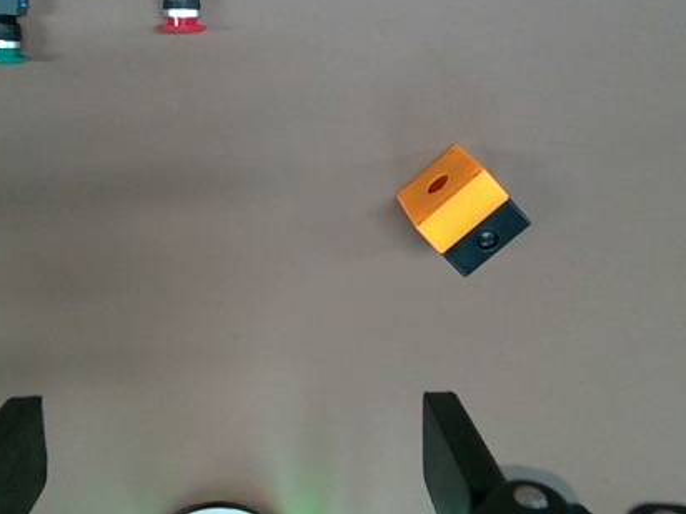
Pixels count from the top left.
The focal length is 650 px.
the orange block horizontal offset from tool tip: 15.5 cm right
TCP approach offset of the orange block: 35.6 cm
